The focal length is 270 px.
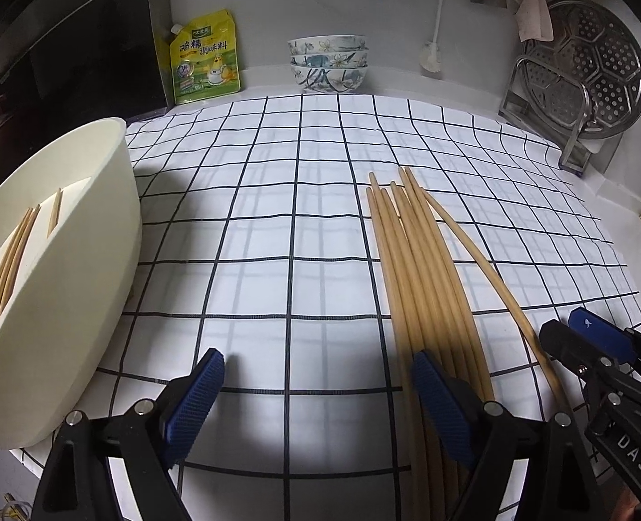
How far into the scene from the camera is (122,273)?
0.124m

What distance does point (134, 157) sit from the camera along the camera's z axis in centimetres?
26.3

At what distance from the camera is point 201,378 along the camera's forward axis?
8.6cm

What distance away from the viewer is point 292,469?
90mm

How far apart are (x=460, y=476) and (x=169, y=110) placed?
590mm

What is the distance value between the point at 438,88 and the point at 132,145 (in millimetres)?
548

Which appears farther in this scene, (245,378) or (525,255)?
(525,255)

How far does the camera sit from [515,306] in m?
0.146

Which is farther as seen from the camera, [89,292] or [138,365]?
[138,365]

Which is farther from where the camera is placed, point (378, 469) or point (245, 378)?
point (245, 378)

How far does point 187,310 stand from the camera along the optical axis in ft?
0.460

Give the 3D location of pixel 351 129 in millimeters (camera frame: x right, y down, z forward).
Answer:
(36, -153, 291)

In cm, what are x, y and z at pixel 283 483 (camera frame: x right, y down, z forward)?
(-1.6, 9.3, 8.6)

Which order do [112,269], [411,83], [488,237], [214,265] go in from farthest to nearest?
[411,83], [488,237], [214,265], [112,269]

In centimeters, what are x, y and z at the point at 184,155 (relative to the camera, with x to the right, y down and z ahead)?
(-14.7, -11.6, 25.4)

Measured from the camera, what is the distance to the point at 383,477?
0.088 m

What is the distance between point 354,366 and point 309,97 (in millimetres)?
338

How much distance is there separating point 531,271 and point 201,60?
1.859 ft

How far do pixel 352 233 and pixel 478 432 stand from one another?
0.468 feet

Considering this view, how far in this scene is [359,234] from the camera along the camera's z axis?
0.181 metres

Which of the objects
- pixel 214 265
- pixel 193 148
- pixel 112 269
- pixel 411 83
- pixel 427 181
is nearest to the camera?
pixel 112 269

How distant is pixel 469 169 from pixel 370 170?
0.121m

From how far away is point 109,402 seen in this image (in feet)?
0.323
